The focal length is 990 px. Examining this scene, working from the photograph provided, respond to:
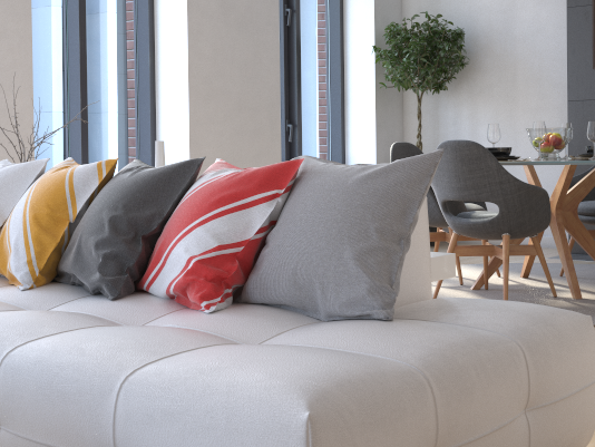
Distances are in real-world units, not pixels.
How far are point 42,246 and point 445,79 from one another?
231 inches

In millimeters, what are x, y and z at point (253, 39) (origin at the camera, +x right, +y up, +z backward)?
(-335, 1398, -7453)

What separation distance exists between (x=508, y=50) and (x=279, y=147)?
223 centimetres

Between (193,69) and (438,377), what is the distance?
522cm

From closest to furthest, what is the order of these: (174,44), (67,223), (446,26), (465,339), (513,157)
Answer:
(465,339) < (67,223) < (513,157) < (174,44) < (446,26)

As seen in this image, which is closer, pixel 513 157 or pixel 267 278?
pixel 267 278

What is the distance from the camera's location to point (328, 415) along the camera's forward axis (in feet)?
5.78

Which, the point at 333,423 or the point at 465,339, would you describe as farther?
the point at 465,339

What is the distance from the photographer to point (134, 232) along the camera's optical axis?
2937 mm

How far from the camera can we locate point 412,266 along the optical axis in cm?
287

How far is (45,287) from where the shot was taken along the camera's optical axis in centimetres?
310

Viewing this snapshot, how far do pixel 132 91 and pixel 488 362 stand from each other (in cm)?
536

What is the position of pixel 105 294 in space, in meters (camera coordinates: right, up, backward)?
(-0.56, -0.21, -2.89)

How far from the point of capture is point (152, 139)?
7.16 meters

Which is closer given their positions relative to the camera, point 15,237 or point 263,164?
point 15,237

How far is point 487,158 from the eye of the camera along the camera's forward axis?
5.12 meters

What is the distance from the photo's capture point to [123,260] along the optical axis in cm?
290

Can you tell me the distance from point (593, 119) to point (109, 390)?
6.27 m

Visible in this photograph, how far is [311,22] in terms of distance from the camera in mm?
8724

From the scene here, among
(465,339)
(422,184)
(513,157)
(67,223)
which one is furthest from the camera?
(513,157)

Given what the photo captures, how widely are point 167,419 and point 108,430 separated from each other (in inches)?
7.1

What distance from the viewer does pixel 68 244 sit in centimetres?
318

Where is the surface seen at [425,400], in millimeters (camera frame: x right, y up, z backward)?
(255, -353, -1992)
